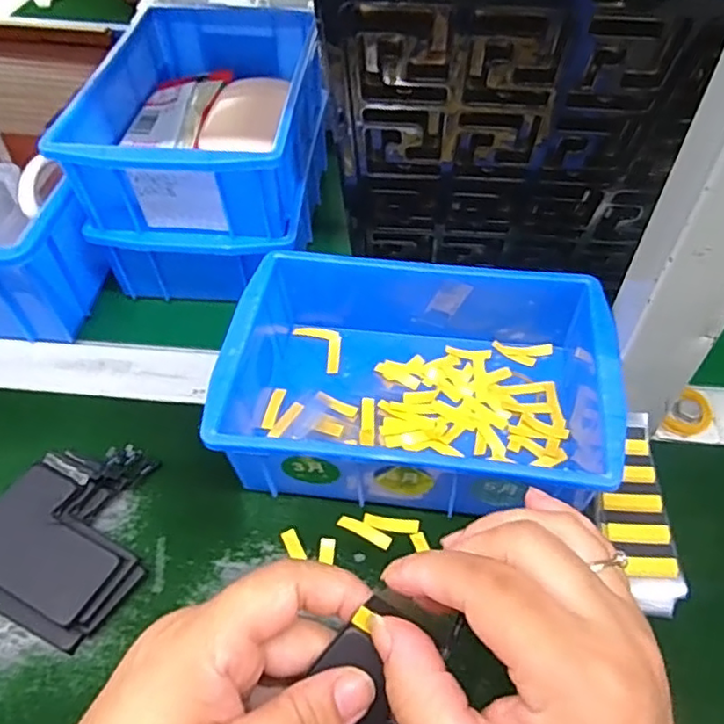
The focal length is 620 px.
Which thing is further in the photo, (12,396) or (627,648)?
(12,396)

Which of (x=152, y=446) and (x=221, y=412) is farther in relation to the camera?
(x=152, y=446)

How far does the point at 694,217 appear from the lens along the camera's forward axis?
0.772 feet

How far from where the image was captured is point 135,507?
1.113 ft

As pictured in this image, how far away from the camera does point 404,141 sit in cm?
30.6

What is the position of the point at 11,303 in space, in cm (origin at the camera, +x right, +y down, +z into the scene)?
(-21.8, -3.7, 40.1)

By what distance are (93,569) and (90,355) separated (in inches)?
6.22

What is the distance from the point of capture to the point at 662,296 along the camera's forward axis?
0.267 metres

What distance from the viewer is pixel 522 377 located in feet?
1.213

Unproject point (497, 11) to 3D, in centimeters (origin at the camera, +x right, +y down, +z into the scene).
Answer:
(5.4, -13.8, 23.8)

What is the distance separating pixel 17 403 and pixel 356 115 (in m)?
0.265

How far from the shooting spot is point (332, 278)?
0.372 meters

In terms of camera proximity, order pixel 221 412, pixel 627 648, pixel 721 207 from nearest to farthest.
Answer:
pixel 627 648 < pixel 721 207 < pixel 221 412

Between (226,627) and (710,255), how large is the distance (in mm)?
232

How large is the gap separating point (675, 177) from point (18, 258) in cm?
33.9

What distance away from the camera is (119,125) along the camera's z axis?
41.6 cm

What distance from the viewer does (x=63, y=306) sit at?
40.1 centimetres

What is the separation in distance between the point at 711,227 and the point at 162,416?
0.306 metres

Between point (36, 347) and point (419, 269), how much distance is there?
253 millimetres

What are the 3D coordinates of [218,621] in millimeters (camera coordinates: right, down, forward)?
(-44, 79, 192)

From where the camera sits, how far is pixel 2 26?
535mm

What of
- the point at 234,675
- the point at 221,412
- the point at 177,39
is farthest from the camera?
the point at 177,39

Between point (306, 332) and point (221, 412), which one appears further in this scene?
point (306, 332)
